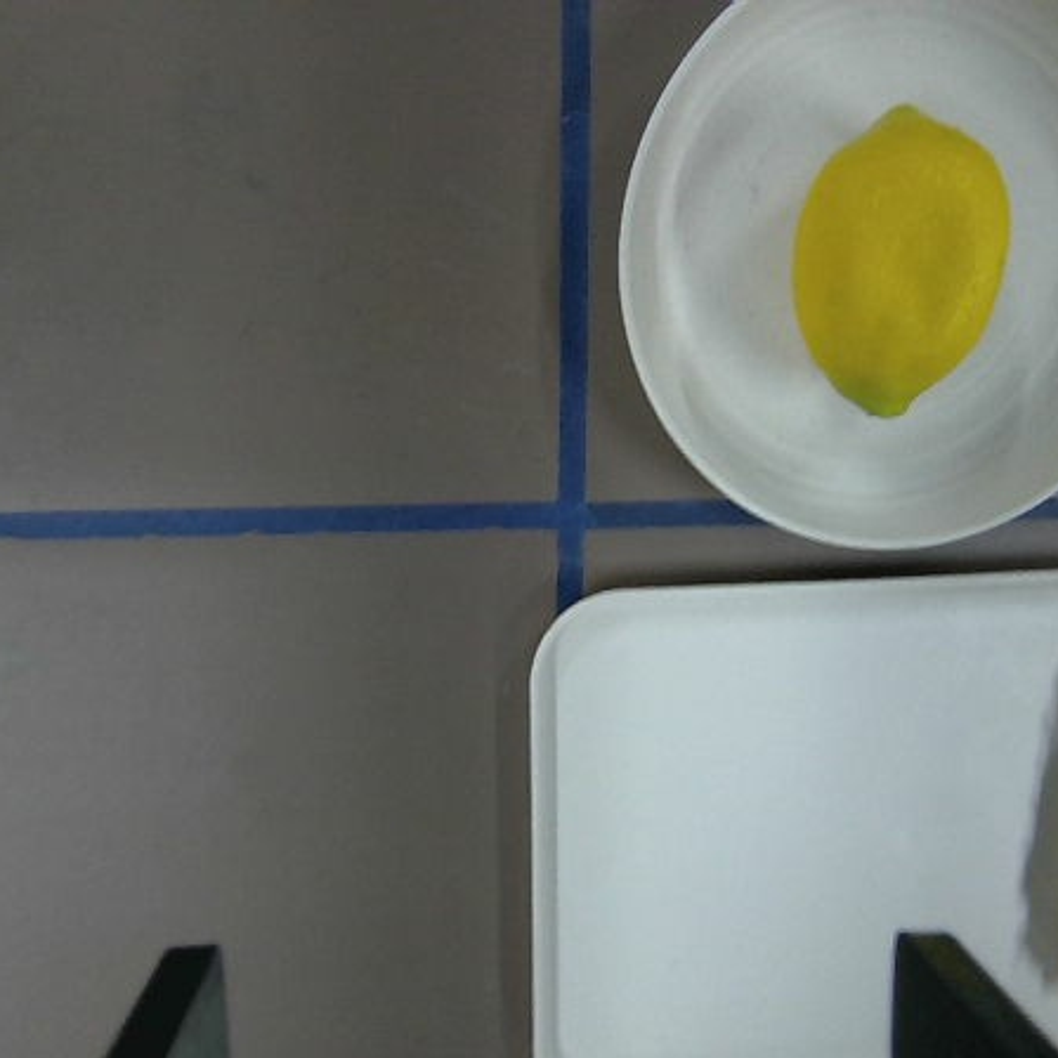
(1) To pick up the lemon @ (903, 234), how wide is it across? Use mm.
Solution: 66 millimetres
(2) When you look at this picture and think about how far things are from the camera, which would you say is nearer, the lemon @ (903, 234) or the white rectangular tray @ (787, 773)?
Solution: the lemon
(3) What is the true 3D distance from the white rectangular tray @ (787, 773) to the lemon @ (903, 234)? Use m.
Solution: 0.204 metres
